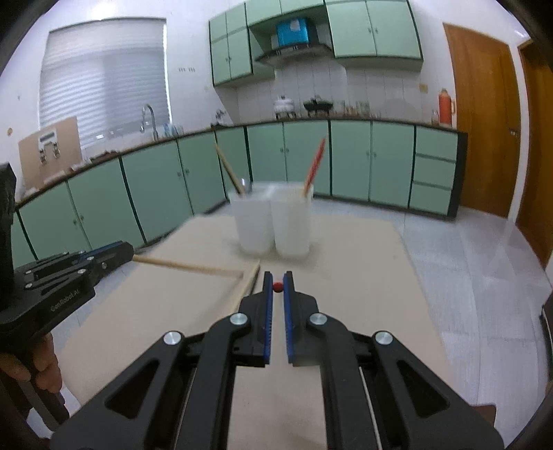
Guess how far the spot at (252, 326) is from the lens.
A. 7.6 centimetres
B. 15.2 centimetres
A
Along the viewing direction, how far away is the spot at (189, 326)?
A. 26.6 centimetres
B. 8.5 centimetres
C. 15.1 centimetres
A
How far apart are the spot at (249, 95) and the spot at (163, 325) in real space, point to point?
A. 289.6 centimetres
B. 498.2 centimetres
A
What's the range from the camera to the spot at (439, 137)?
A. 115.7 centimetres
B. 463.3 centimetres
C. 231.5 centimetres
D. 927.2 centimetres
A
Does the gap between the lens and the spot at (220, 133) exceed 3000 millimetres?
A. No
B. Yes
A
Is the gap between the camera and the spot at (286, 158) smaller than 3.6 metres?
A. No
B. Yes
B
